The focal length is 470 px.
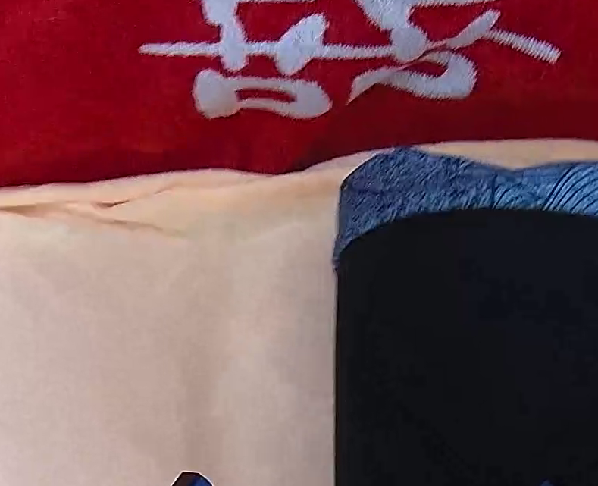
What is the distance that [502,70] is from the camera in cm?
19.7

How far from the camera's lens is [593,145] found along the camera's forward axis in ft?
0.747

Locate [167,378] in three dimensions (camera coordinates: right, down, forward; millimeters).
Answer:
(-71, 68, 233)

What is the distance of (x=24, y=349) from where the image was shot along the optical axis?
0.807ft

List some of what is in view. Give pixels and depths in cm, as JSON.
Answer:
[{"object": "black pants", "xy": [597, 411], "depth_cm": 12.0}, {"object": "blue patterned waistband", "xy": [582, 191], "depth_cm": 15.5}, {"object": "red blanket", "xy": [67, 24], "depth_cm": 19.4}, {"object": "cream towel", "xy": [51, 365], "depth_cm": 24.1}]

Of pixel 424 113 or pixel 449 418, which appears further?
pixel 424 113

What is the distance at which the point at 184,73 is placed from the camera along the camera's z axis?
0.218 meters

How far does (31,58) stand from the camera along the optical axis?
0.204 m

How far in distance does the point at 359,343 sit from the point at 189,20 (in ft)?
0.535

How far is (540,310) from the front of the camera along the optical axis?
0.138m

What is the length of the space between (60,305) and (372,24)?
8.82 inches

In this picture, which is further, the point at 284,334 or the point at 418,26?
the point at 284,334

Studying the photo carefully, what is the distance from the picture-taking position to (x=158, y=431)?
0.725 ft

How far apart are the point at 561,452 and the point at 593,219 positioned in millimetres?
89

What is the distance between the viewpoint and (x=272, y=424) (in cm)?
21.5

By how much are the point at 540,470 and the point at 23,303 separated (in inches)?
11.34

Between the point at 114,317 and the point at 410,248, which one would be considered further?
the point at 114,317

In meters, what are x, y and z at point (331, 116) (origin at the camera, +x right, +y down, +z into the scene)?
(0.015, -0.064, 0.230)
